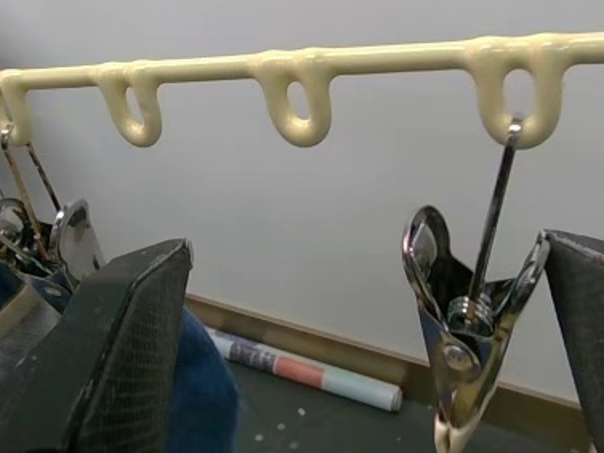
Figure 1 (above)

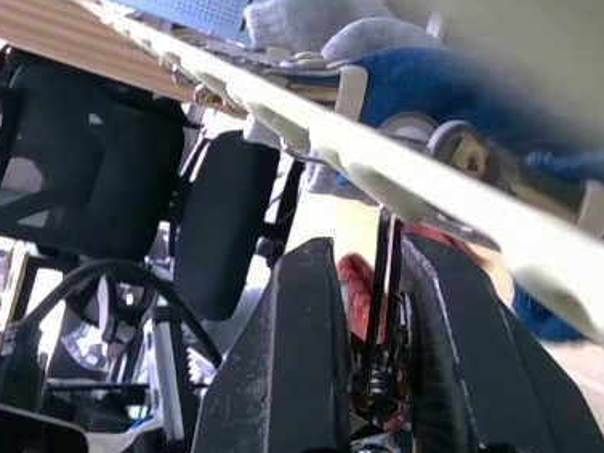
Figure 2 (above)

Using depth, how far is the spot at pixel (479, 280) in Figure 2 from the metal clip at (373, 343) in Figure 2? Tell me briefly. I'd say 1.9 centimetres.
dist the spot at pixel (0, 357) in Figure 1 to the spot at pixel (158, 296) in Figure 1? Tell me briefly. Roughly 13.5 centimetres in a straight line.
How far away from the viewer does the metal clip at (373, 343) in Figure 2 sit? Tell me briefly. Around 9.2 centimetres.
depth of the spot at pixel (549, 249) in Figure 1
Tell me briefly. It's about 10.5 centimetres away.
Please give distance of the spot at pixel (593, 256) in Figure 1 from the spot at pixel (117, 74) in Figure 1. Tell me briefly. It's about 10.1 centimetres.
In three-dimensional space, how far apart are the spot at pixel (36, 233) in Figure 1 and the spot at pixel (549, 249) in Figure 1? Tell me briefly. It comes to 13.3 centimetres.
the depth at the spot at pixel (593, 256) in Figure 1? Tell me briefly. Somewhere near 9.0 centimetres.
